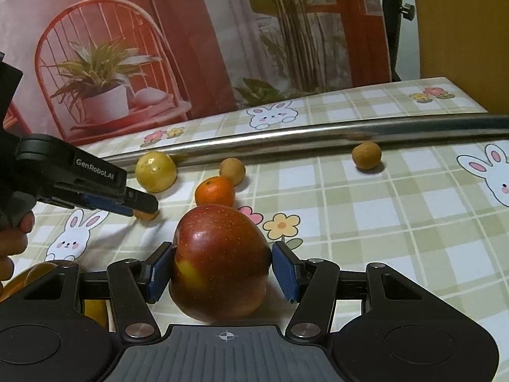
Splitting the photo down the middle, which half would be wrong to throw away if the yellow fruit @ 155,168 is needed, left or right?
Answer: Left.
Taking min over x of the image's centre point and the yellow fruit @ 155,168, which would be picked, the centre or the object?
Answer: The object.
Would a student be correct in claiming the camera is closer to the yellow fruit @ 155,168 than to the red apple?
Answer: No.
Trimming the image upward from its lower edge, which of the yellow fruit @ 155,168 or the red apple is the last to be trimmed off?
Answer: The yellow fruit.
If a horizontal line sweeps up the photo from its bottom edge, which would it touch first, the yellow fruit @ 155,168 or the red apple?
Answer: The red apple.
